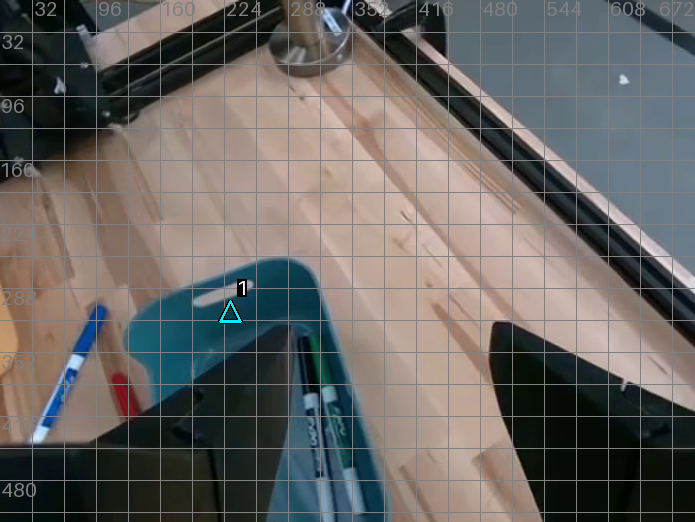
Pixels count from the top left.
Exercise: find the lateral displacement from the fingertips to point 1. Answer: left 10.8 centimeters
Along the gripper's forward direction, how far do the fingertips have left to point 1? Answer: 23.7 centimeters
